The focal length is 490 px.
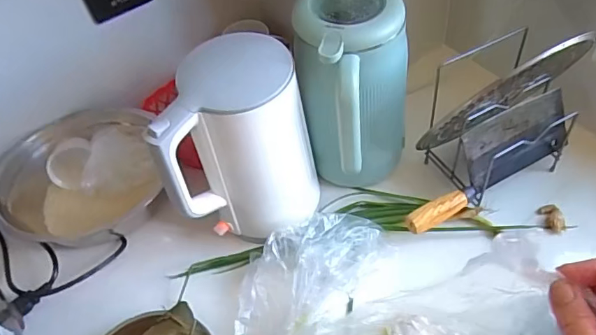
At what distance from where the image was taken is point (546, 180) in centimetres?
71.1

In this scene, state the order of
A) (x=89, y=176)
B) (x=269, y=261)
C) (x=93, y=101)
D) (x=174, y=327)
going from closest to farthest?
1. (x=174, y=327)
2. (x=269, y=261)
3. (x=89, y=176)
4. (x=93, y=101)

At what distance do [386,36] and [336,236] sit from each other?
0.252 meters

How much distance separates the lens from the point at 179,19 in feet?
2.692

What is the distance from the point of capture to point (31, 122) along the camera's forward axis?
0.743m

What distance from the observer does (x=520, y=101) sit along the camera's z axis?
25.13 inches

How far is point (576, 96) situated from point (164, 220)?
2.197ft

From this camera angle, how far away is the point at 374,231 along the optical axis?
0.633 metres

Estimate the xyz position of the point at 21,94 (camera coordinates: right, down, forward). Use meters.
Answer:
(-0.384, -0.102, 0.719)

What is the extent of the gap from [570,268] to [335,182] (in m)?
0.445

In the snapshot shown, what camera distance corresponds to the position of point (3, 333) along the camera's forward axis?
527 millimetres

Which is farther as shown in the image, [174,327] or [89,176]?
[89,176]

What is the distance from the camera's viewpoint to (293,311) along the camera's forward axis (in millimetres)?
586

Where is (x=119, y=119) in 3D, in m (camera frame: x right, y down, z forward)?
(-0.265, -0.070, 0.754)

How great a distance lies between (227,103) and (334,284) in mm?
258

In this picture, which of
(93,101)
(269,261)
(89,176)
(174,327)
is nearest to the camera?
(174,327)

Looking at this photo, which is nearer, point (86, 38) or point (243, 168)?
point (243, 168)

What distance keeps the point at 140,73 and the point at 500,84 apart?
0.573 m

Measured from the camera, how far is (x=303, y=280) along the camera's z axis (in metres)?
0.591

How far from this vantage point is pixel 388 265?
65.2 cm

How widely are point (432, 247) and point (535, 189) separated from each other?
0.204m

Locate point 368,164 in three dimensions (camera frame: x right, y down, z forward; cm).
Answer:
(9.9, -0.4, 67.4)
